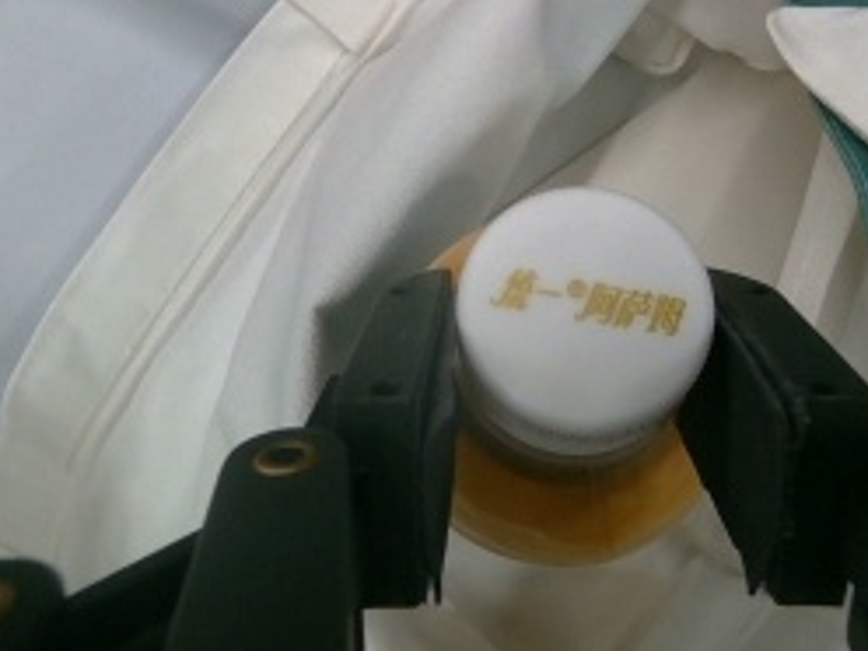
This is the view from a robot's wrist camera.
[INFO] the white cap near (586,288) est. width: 30 mm
